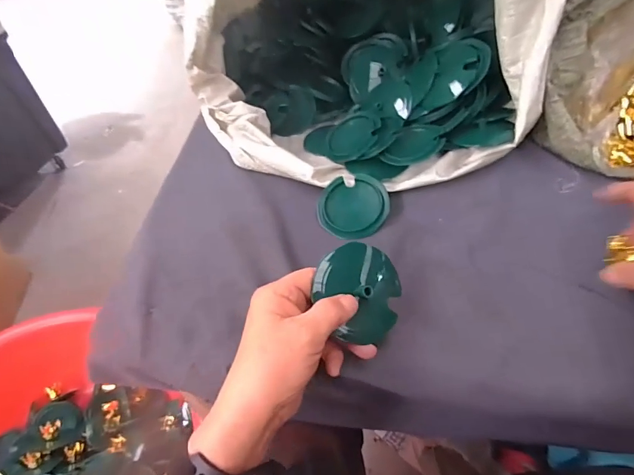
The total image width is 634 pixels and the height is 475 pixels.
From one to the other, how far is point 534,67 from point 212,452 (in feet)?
1.47

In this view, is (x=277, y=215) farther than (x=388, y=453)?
No

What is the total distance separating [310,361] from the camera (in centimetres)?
24.8

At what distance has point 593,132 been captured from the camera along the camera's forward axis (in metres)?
0.41

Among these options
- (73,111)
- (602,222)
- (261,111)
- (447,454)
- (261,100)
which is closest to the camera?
(602,222)

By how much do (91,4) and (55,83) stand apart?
0.53 m

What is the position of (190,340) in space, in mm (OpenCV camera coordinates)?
(-110, 90, 338)

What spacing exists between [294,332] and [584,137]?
38.4 cm

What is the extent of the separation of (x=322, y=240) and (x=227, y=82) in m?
0.23

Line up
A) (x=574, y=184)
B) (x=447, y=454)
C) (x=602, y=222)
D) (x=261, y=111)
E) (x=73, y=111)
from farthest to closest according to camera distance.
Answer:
(x=73, y=111)
(x=447, y=454)
(x=261, y=111)
(x=574, y=184)
(x=602, y=222)

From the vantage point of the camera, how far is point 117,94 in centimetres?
176.0

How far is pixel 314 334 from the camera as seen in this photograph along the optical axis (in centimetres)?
25.0

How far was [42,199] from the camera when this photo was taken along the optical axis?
1.30 m

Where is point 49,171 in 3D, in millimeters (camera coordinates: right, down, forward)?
(-928, -229, 1349)

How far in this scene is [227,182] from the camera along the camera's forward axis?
1.532 feet

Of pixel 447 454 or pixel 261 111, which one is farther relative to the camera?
pixel 447 454

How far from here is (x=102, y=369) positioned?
1.128ft

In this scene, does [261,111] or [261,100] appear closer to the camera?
[261,111]

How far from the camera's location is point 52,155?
4.398ft

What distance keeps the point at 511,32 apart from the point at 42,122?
4.561ft

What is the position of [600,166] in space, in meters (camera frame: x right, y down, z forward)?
(0.301, -0.075, 0.414)

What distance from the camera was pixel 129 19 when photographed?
6.390 feet

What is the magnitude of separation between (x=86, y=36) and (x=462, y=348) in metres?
2.18
